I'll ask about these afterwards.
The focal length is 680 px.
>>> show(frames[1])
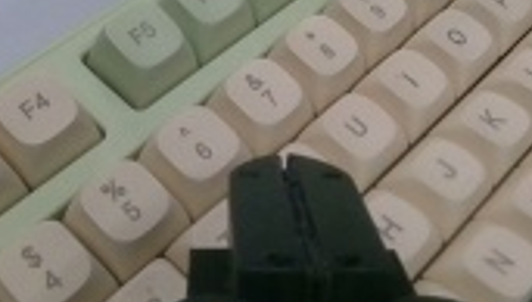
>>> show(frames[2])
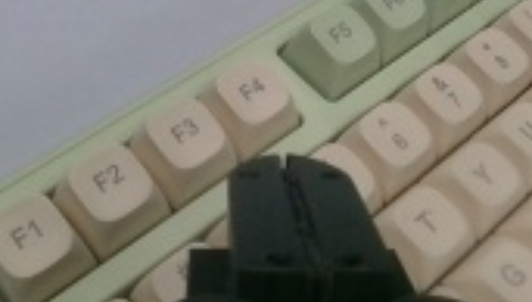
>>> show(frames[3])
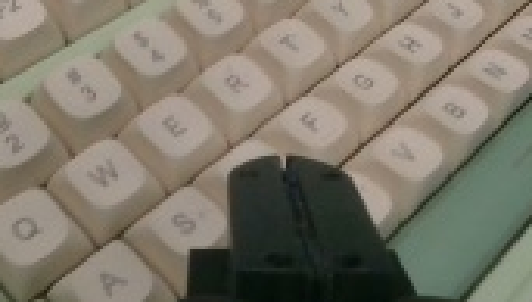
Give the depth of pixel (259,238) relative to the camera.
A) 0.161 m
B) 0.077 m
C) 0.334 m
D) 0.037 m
B) 0.077 m
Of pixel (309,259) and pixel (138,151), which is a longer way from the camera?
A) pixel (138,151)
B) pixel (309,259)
A) pixel (138,151)
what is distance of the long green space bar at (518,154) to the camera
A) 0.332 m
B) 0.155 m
B) 0.155 m
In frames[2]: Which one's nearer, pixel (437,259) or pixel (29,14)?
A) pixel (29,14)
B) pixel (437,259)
B) pixel (437,259)
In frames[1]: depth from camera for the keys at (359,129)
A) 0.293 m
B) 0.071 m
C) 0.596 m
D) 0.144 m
D) 0.144 m
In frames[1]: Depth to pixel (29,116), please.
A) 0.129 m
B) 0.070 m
A) 0.129 m
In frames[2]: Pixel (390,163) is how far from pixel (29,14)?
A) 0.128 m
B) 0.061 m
A) 0.128 m
